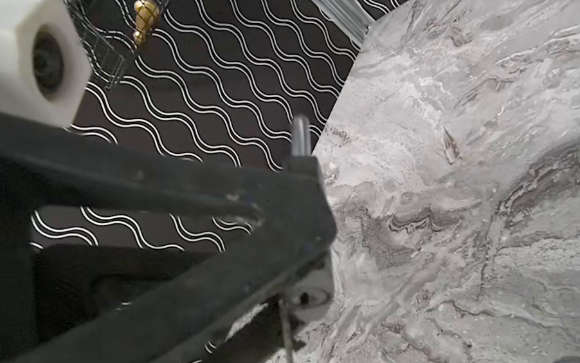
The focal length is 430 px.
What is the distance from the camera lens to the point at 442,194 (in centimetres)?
39.4

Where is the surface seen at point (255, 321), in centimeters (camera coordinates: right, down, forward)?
(-0.9, 3.5, 11.2)

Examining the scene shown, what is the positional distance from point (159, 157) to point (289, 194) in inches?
1.07

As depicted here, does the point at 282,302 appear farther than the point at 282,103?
No

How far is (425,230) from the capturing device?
38.5 cm

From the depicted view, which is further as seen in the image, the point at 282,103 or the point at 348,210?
the point at 282,103

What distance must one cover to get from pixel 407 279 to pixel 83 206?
32.7cm

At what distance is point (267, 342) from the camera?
10.9cm

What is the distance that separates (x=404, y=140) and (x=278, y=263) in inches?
17.17

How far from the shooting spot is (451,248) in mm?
349

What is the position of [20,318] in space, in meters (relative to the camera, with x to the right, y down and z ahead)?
(-0.047, 0.023, 0.075)

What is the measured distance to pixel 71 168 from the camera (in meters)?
0.083

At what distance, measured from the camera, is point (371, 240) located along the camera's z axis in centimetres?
44.4

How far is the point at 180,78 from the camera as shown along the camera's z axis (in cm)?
66.7

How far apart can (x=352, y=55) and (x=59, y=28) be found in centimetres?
74.0

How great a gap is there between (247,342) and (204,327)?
0.126ft

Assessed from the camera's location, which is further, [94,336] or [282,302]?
[282,302]

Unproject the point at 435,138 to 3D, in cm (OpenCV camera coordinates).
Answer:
(15.1, -4.0, 44.7)

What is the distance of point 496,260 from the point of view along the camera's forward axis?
0.307 m

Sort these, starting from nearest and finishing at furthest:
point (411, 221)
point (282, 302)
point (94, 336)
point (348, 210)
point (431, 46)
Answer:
point (94, 336) → point (282, 302) → point (411, 221) → point (348, 210) → point (431, 46)

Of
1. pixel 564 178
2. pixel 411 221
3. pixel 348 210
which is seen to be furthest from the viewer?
pixel 348 210

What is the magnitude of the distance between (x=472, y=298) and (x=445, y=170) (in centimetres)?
13.4

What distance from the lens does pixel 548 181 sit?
309 millimetres
